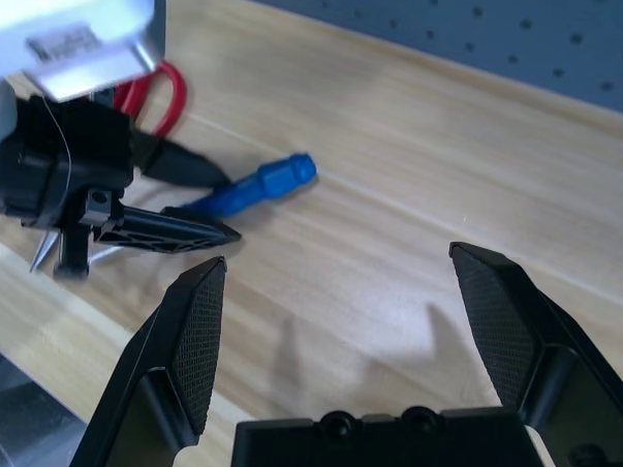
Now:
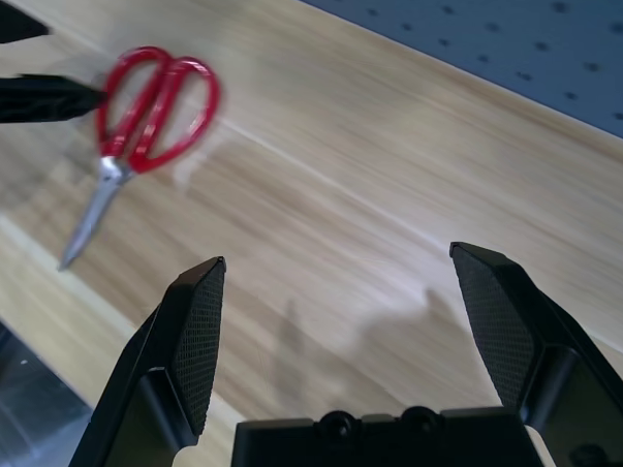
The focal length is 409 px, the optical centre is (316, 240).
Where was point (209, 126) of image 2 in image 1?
[178, 120]
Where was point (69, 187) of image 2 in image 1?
hidden
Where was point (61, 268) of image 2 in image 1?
[32, 269]
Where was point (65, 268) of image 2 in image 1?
[37, 270]
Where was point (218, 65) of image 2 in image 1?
[184, 66]
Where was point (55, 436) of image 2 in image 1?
[33, 448]
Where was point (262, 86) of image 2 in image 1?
[227, 81]
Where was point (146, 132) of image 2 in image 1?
hidden
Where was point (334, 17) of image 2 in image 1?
[291, 14]
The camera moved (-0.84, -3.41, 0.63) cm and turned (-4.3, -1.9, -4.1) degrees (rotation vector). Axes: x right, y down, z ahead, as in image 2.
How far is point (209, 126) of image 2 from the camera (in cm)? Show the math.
In image 1: (178, 120)
Lens distortion: small
With the camera's turn undone = (178, 120) rotated by (4.3, 1.9, 4.1) degrees = (200, 78)
Shift in y = 78 - 126 = -48 px
Pixels from centre = 78 - 240 = -162 px
Depth = (focal length * move down - pixels from centre * move ahead) / shift = (409 * (-3.41) - (-162) * 0.63) / (-48) = (-1394.69 - (-102.06)) / (-48) = -1292.63 / (-48) = 26.9 cm
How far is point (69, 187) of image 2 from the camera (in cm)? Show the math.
In image 1: hidden, so can't triangulate
Depth ~ 27.7 cm
